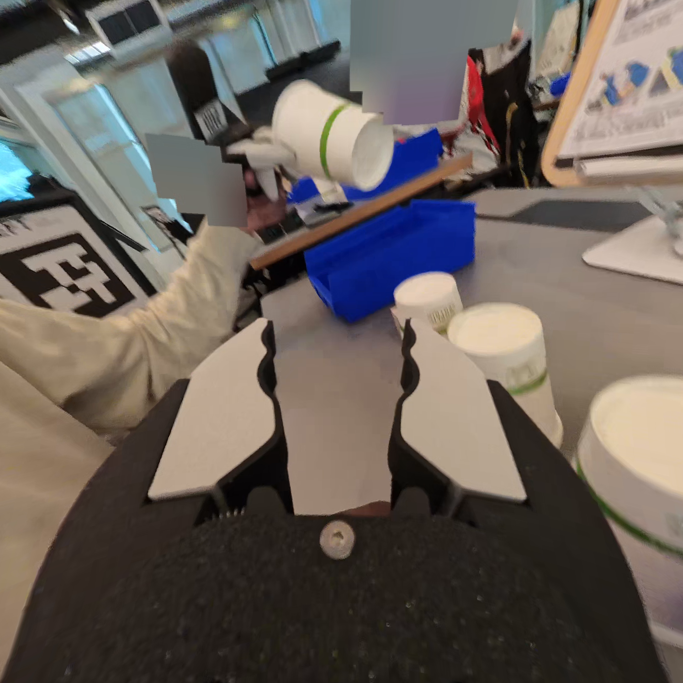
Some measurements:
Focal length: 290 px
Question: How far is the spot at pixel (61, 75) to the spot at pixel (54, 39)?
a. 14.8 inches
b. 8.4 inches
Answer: a.

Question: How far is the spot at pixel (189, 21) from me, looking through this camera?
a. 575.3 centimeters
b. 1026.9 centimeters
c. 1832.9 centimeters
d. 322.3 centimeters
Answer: d.

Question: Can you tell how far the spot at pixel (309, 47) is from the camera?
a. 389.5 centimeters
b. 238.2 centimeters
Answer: a.

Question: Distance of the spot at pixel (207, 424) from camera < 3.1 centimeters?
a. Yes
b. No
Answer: b.

